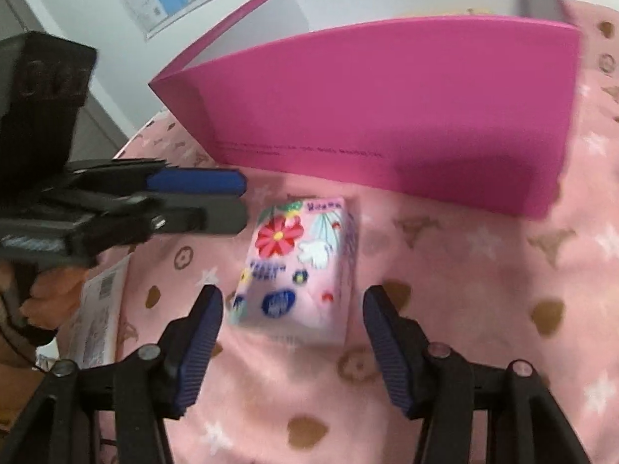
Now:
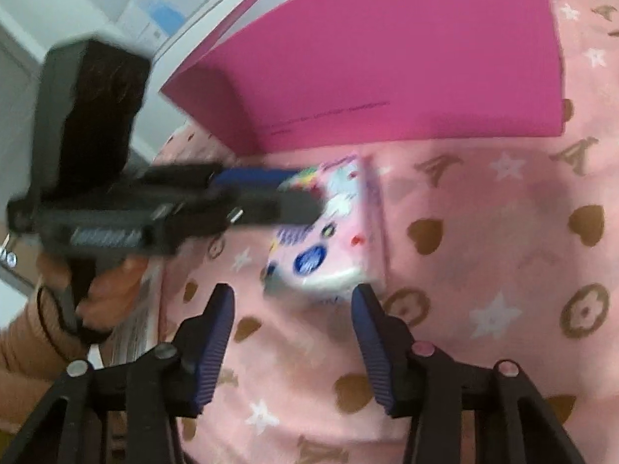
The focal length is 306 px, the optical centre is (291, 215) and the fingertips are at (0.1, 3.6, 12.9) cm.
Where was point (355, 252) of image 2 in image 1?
[324, 307]
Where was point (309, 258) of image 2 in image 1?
[278, 301]
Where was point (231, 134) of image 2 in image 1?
[211, 142]
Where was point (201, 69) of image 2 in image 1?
[189, 75]
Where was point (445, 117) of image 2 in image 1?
[434, 178]
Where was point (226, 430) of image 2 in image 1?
[181, 444]
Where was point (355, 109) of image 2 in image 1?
[344, 152]
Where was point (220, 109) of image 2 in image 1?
[202, 116]
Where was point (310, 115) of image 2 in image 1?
[297, 146]
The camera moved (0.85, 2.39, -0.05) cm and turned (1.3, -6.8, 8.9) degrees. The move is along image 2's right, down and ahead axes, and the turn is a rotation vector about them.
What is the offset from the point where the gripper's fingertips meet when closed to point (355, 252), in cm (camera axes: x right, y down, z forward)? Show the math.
Same point in image 1: (324, 307)
Lens distortion: small
Corrected for the turn = (324, 307) rotated by (-1.3, 6.8, -8.9) degrees = (377, 308)
Parallax in y = 308 − 252 = 56 px
Pixels from centre = 308 − 215 = 93 px
Depth = (focal length × move down − pixels from centre × move ahead) ÷ parallax = (306 × 2.39 − 93 × (-0.05)) ÷ 56 = (731.34 − (-4.65)) ÷ 56 = 735.99 ÷ 56 = 13.1 cm
Right of the camera = (x − centre x) × depth ÷ focal length = (355 − 291) × 13.1 ÷ 306 = 2.7 cm
Down from the camera = (y − centre y) × depth ÷ focal length = (252 − 215) × 13.1 ÷ 306 = 1.6 cm
From the fingertips = (right, down, depth) − fingertips = (2.7, 1.6, 13.1) − (0.1, 3.6, 12.9) = (2.6, -2.0, 0.2) cm
Would closing now pinch that exact spot? no
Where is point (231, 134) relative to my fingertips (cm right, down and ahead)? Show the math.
Same point in image 1: (211, 142)
Lens distortion: small
Corrected for the turn = (211, 142) rotated by (-1.3, 6.8, -8.9) degrees = (240, 161)
Parallax in y = 161 − 134 = 27 px
Pixels from centre = 161 − 215 = -54 px
Depth = (focal length × move down − pixels from centre × move ahead) ÷ parallax = (306 × 2.39 − (-54) × (-0.05)) ÷ 27 = (731.34 − 2.7) ÷ 27 = 728.64 ÷ 27 = 27.0 cm
Right of the camera ≈ -5.4 cm
Down from the camera ≈ -7.4 cm
From the fingertips = (right, down, depth) − fingertips = (-5.4, -7.4, 27.0) − (0.1, 3.6, 12.9) = (-5.5, -11.0, 14.1) cm
Would closing now pinch that exact spot? no
